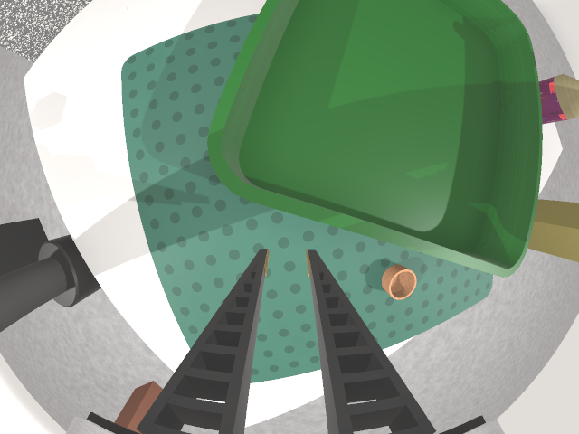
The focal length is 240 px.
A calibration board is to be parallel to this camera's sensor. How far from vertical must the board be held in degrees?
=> 83
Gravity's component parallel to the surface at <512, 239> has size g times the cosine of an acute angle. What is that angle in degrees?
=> 0
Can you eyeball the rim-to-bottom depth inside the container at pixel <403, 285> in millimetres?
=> 14
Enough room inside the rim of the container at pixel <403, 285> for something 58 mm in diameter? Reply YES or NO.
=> NO.
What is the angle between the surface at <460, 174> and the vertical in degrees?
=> 90
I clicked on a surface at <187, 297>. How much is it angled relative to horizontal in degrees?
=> 0
